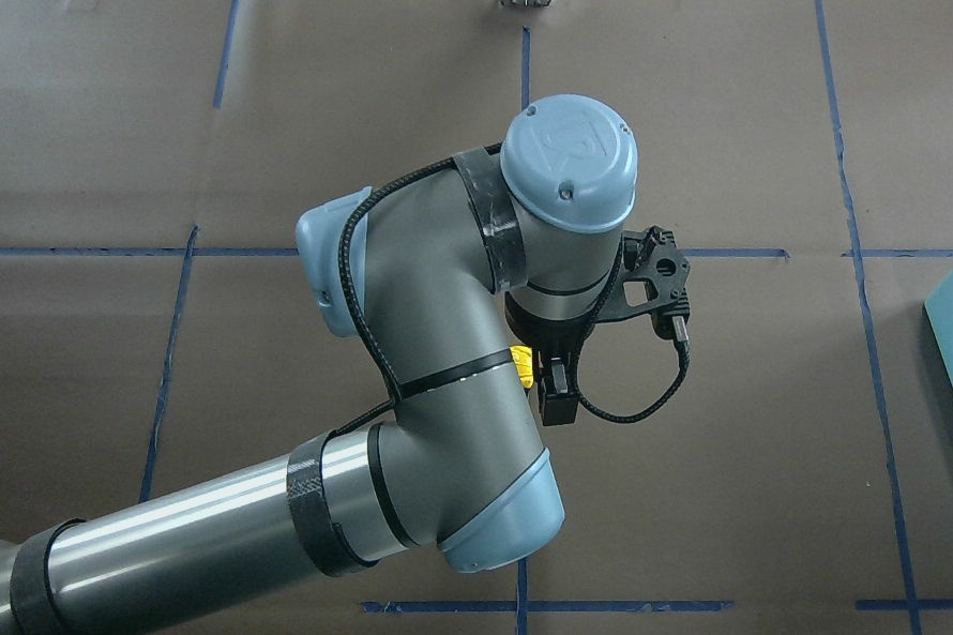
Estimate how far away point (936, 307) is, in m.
0.85
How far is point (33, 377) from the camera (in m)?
0.83
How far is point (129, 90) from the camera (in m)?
0.98
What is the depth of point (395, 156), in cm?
39.1
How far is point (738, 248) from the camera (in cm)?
89.9
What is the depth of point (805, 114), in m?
0.97
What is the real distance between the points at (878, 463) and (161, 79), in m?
1.00
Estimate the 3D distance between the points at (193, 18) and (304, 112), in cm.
22.7
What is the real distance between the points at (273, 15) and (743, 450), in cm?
83.5
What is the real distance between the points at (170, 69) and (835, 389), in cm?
92.8
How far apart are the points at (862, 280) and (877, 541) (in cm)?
30.4
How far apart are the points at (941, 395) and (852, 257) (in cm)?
18.7
